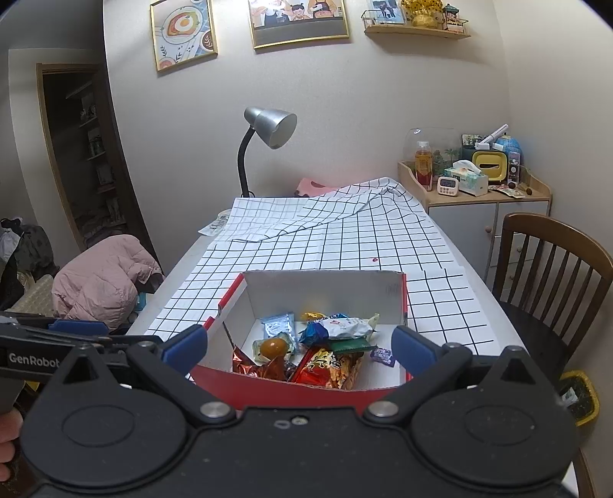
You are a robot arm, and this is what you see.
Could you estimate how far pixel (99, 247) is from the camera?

104 centimeters.

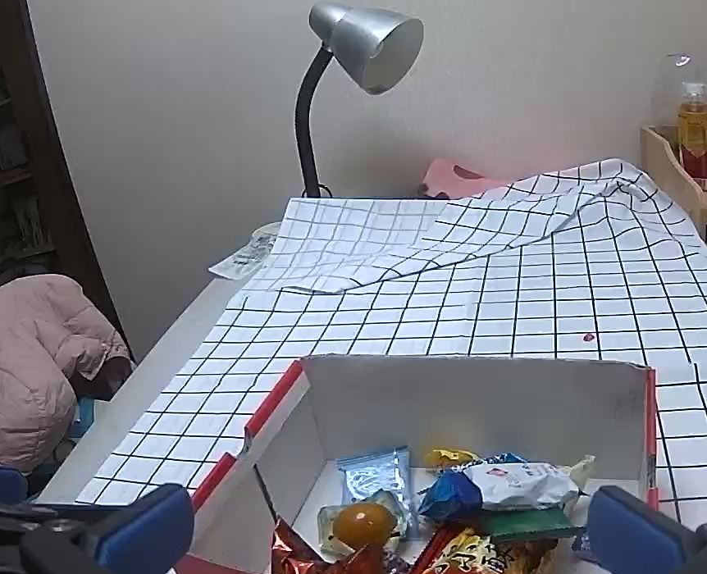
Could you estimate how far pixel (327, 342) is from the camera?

75 centimeters.

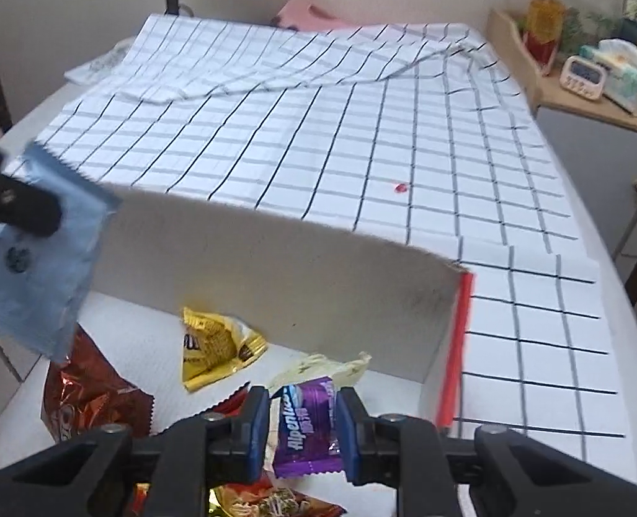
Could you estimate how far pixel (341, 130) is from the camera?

56 centimeters.

